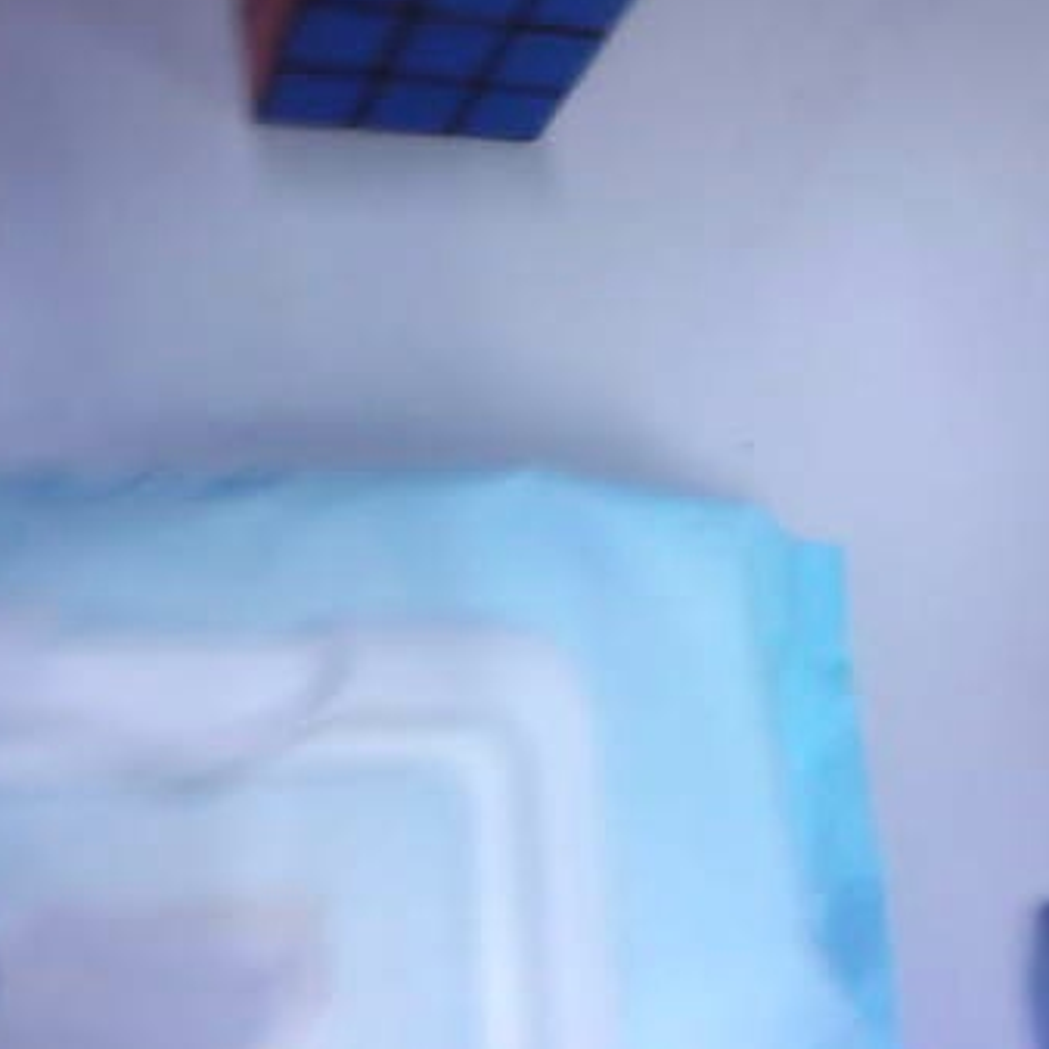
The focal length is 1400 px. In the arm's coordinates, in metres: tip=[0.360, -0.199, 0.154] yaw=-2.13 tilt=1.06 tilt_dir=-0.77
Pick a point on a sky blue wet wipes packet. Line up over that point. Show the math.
Sky blue wet wipes packet: pixel (234, 845)
Spot straight below the gripper: (293, 1012)
Error right in the image: about -0.010 m
Error up in the image: about 0.016 m
Image right, in the arm's axes = (cos(yaw), sin(yaw)) = (cos(-2.13), sin(-2.13)) = (-0.531, -0.848)
Image up, in the arm's axes = (-sin(yaw), cos(yaw)) = (0.848, -0.531)
Move = error right * image right + error up * image up = -0.010 * (-0.531, -0.848) + 0.016 * (0.848, -0.531) = (0.019, 0.000) m
Goal = tip + move = (0.360, -0.199) + (0.019, 0.000) = (0.379, -0.199) m
Distance to move = sqrt(0.019^2 + 0.000^2) = 0.019 m
Lined up before moving (within 0.02 m)? 0.019 < 0.02, so yes
